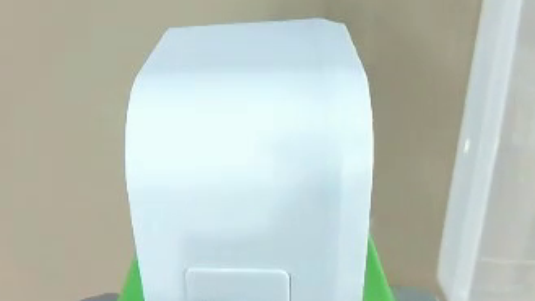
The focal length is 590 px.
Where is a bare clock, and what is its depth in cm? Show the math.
Position in the image: (249, 226)
Edge pixels: (134, 235), (368, 235)
Span in the image = 368 - 134 = 234 px
Actual span ≈ 4.3 cm
Distance = focal length · actual span / span in the image = 590 · 4.3 / 234 = 10.8 cm
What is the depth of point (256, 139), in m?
0.101
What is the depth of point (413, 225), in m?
0.468
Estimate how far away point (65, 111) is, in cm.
45.6
